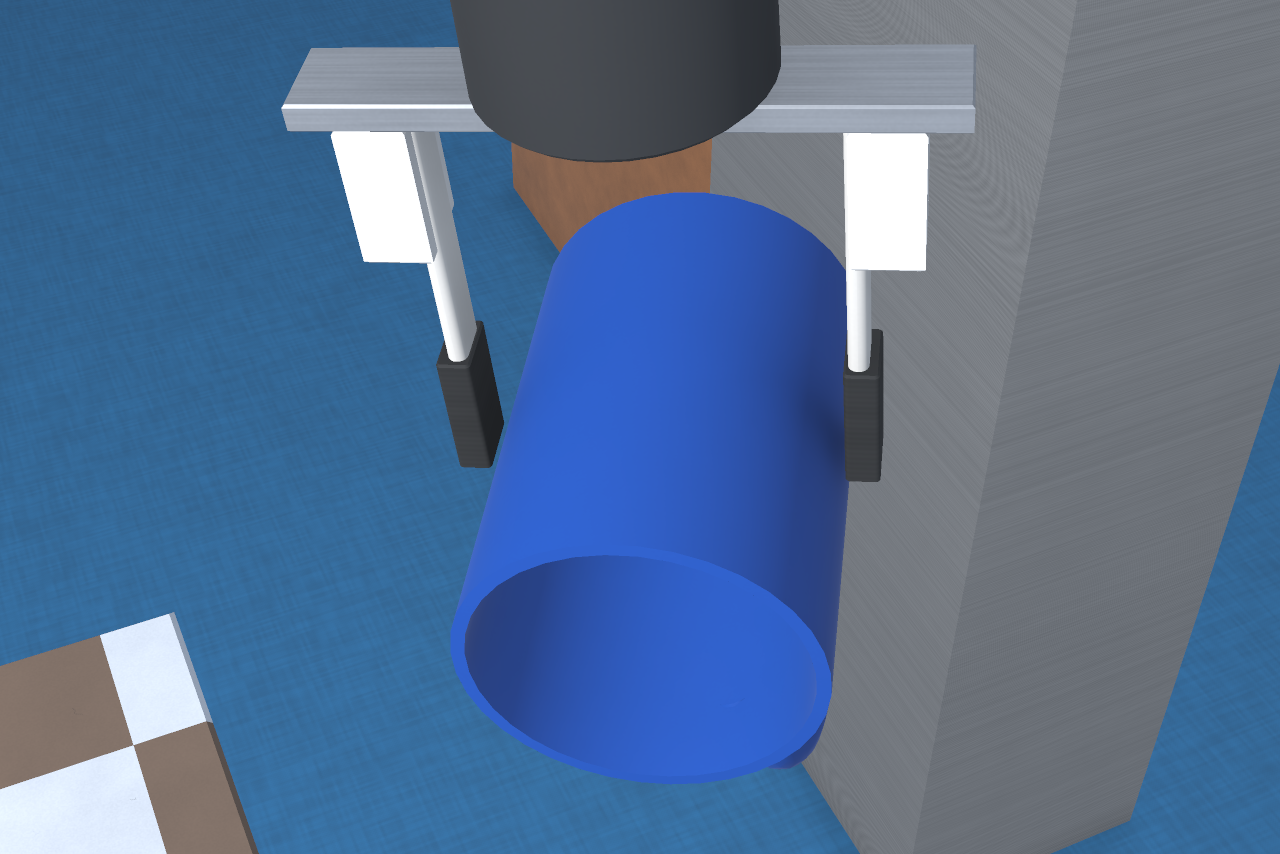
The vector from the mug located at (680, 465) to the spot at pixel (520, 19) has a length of 99 millimeters.
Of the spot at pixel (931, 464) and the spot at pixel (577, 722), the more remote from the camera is the spot at pixel (931, 464).
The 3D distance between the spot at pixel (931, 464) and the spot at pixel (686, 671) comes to 766 millimeters.
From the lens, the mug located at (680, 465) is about 348 millimeters away.
